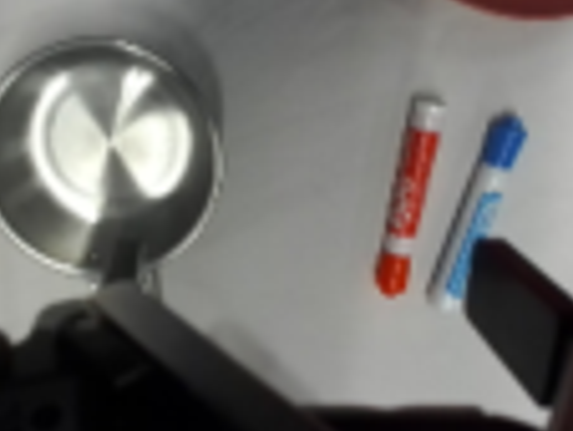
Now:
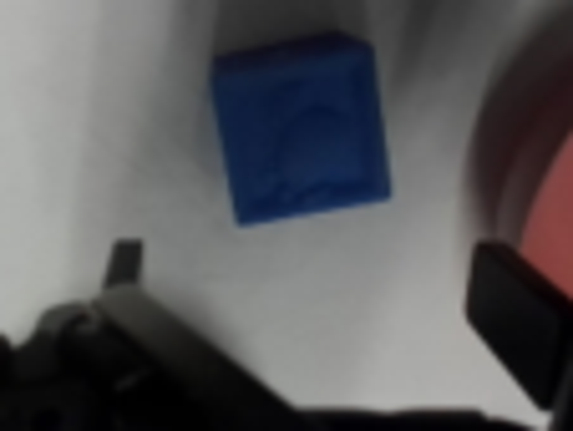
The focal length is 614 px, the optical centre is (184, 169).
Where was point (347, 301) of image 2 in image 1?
out of view
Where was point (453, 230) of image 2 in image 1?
out of view
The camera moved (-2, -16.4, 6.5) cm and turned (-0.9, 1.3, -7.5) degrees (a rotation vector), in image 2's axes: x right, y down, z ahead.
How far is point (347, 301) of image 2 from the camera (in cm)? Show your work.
Match in image 1: out of view, so can't triangulate
Estimated depth ≈ 28.2 cm
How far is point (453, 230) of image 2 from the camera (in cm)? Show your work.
Match in image 1: out of view, so can't triangulate
Estimated depth ≈ 27.1 cm
